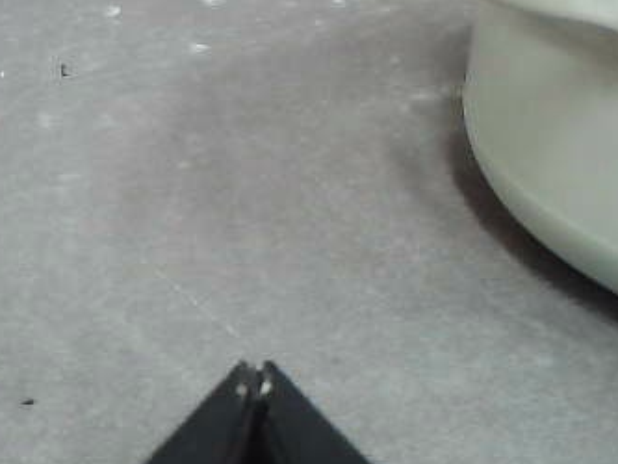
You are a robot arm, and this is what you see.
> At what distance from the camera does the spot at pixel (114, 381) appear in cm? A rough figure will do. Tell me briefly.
Approximately 27 centimetres.
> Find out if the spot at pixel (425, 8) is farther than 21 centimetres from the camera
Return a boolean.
true
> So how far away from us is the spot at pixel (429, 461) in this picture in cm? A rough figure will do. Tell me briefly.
25 centimetres from the camera.
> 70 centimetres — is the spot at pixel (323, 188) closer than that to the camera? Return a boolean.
true
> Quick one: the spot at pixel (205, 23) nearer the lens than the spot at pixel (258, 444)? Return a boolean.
false
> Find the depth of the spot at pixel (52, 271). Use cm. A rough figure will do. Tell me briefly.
Roughly 32 centimetres.
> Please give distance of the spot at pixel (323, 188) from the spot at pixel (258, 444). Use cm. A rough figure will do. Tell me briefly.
They're about 26 centimetres apart.
